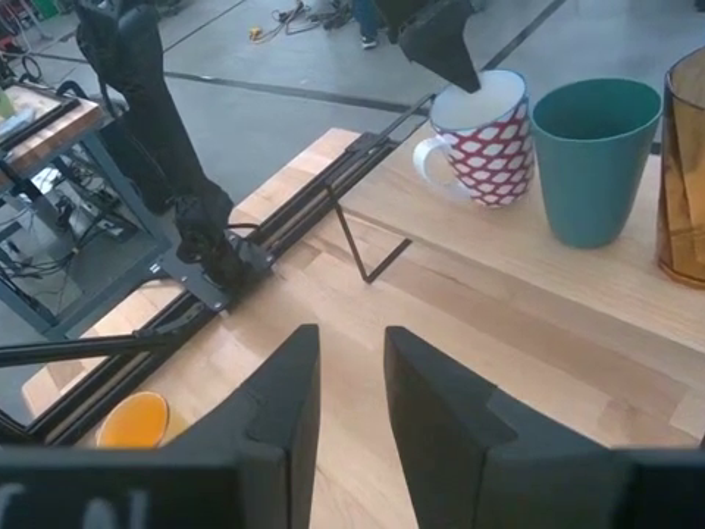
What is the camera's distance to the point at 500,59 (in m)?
2.70

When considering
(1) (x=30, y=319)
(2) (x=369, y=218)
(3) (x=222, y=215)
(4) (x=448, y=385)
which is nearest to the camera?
(4) (x=448, y=385)

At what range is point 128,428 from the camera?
494 mm

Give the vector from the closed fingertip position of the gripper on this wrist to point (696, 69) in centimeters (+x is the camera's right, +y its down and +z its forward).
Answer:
(21.5, -14.1, 20.6)

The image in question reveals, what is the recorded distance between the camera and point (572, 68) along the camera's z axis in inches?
96.15

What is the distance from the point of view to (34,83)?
210.7 cm

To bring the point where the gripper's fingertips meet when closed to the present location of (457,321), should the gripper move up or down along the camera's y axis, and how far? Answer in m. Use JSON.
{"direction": "down", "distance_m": 0.051}

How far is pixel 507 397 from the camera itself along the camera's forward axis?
0.243 ft

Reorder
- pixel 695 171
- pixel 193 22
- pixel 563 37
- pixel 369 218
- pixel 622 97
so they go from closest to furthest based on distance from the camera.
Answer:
pixel 695 171, pixel 622 97, pixel 369 218, pixel 563 37, pixel 193 22

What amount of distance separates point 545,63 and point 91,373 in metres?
2.62

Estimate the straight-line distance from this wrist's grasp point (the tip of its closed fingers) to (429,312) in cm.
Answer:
51.9

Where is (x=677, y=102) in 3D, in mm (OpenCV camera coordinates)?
(192, -96, 294)

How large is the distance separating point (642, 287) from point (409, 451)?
1.220 feet

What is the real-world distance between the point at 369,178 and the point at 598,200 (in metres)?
0.28

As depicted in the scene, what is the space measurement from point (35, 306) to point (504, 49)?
2684mm

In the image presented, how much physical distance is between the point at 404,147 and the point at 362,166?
241 mm

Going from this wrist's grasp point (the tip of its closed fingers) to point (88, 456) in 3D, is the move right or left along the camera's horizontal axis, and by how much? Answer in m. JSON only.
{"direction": "left", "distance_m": 0.022}

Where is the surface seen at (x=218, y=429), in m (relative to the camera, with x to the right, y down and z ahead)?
(-0.017, 0.021, 0.060)

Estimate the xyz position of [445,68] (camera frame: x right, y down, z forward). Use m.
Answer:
(0.080, -0.170, 0.419)

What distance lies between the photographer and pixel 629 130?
0.38 m

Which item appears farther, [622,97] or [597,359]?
[597,359]

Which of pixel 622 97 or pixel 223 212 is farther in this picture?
pixel 223 212

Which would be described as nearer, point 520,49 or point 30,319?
point 30,319

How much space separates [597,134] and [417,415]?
39.0cm

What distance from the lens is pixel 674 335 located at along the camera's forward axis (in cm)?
35.7

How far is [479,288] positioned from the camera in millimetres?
623

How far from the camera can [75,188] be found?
257.3 cm
